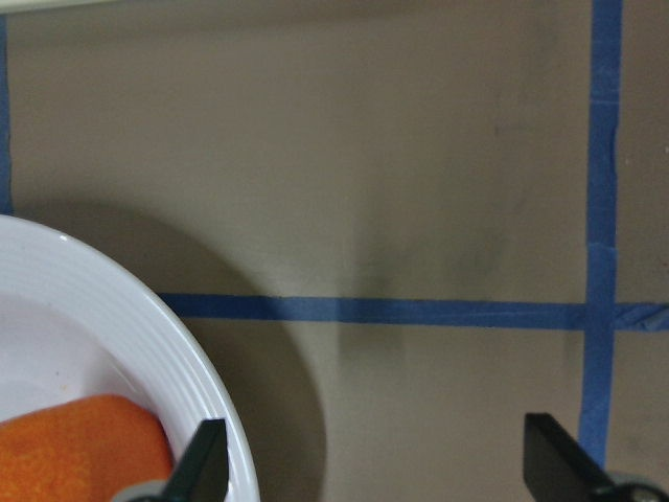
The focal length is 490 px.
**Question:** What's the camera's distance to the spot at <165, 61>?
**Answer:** 0.194 m

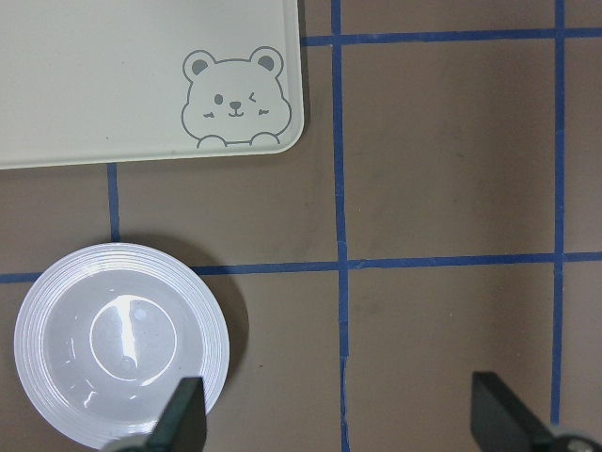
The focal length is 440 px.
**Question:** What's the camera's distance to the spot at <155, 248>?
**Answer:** 0.477 m

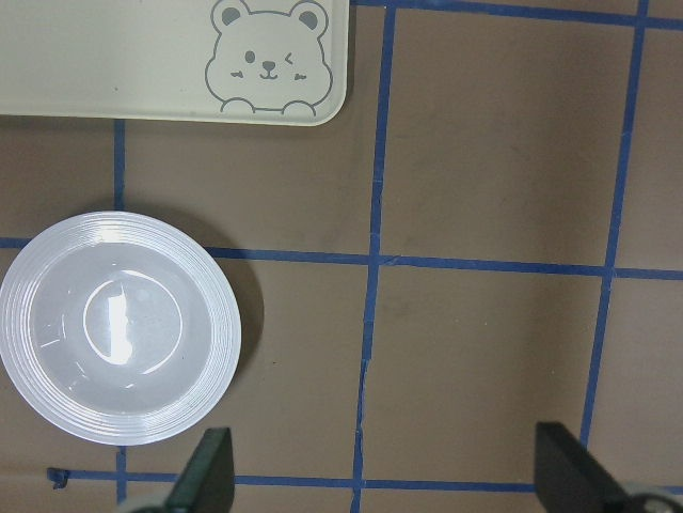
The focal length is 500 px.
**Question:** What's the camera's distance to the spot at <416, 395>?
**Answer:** 0.516 m

